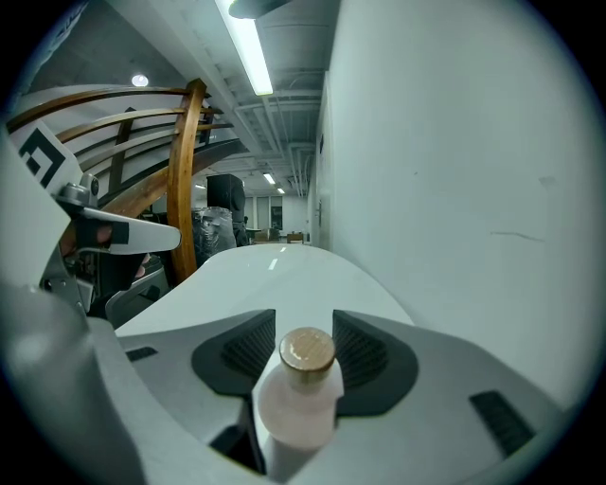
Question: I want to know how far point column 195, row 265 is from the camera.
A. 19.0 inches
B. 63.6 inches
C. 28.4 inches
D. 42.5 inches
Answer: D. 42.5 inches

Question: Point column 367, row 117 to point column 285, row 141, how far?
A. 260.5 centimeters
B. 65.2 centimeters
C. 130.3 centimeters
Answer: A. 260.5 centimeters

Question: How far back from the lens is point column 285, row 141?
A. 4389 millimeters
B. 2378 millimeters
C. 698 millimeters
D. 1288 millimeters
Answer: B. 2378 millimeters

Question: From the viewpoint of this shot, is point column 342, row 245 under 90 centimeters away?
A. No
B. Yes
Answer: B. Yes

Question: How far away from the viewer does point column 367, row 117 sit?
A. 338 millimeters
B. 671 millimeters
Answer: A. 338 millimeters

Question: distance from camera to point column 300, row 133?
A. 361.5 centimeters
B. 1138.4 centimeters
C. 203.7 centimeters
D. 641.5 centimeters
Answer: C. 203.7 centimeters

